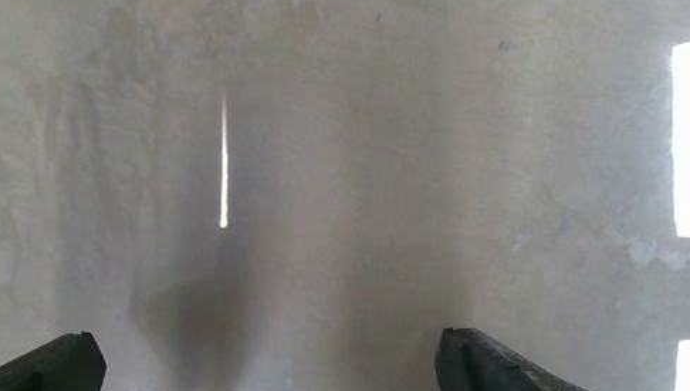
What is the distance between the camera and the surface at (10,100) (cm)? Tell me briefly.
From the viewpoint of this photo, the surface at (10,100) is 16.4 centimetres away.
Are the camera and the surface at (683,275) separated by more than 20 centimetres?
no
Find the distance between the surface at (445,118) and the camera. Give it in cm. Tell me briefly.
From where the picture was taken, the surface at (445,118) is about 15.2 centimetres away.
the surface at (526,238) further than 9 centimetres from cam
yes
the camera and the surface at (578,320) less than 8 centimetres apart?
no
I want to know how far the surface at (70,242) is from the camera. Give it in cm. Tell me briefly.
The estimated depth of the surface at (70,242) from the camera is 16.3 centimetres.
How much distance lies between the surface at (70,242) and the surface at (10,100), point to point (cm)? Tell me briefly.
Measured point to point, the surface at (70,242) and the surface at (10,100) are 4.3 centimetres apart.
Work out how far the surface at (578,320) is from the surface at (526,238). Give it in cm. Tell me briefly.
The surface at (526,238) lies at a distance from the surface at (578,320) of about 2.4 centimetres.
